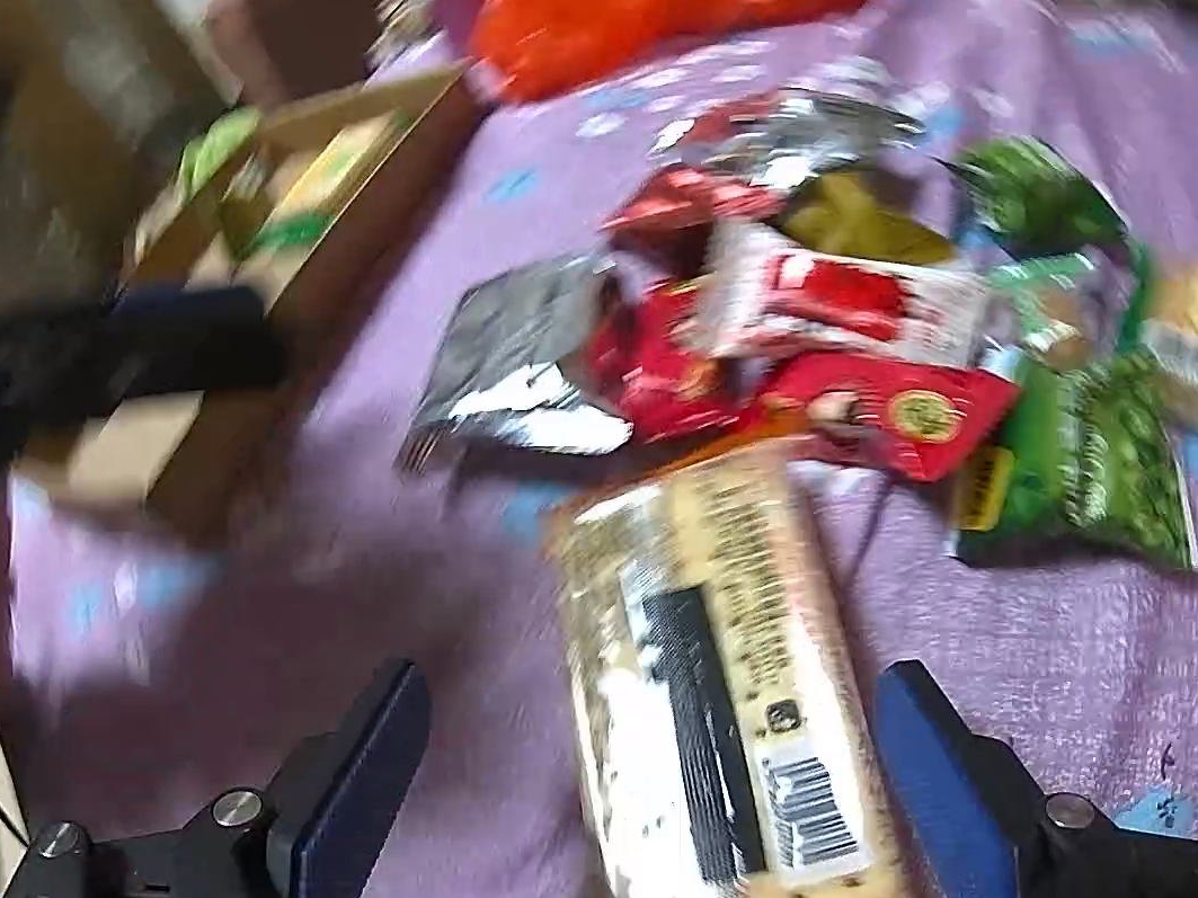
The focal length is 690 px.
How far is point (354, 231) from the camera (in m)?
0.277
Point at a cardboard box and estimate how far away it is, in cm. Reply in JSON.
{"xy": [175, 458], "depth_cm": 20.8}
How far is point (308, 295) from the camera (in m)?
0.256
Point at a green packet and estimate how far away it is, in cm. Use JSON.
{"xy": [1083, 462], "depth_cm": 12.4}
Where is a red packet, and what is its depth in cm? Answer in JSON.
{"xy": [914, 421], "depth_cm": 14.5}
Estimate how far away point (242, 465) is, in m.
0.240
